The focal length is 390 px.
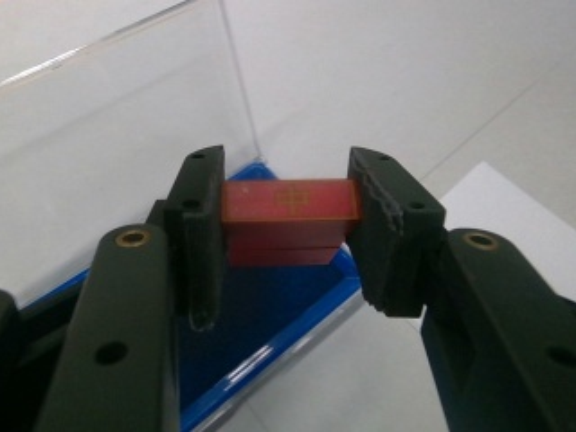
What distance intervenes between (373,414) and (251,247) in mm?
105

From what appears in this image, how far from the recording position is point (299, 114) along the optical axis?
244mm

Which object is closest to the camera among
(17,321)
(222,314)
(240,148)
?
(17,321)

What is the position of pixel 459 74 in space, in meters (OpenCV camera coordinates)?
(0.116, -0.096, 0.274)

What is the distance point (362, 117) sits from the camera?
0.811 ft

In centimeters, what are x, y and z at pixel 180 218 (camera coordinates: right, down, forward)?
(-2.2, 0.1, 8.0)

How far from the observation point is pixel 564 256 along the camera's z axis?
0.703 ft

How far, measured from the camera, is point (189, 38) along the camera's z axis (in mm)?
267

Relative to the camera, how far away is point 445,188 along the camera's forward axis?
0.747 feet

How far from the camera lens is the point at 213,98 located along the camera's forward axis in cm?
24.4

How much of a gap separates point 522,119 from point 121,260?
271mm

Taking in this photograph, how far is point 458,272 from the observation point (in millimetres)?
73

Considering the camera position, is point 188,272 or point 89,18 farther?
point 89,18

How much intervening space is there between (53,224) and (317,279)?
138mm

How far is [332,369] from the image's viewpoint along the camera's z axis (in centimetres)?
17.5

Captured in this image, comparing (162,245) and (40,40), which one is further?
(40,40)

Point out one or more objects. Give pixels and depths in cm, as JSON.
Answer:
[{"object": "small red block", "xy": [274, 198], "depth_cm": 10.3}, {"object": "blue-lined case", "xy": [287, 312], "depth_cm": 17.1}]

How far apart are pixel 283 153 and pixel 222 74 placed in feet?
0.243
